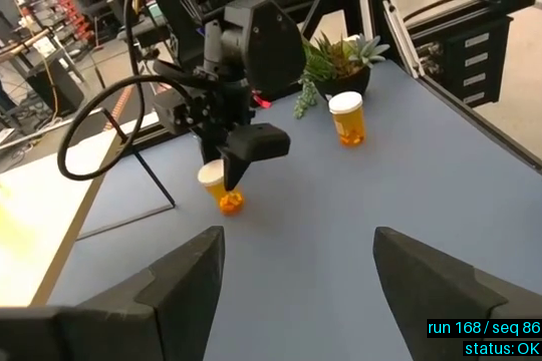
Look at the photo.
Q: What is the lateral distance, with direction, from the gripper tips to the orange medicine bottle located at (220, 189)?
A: Left by 7.8 centimeters.
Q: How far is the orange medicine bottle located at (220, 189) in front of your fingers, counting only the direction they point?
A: 30.3 centimeters.
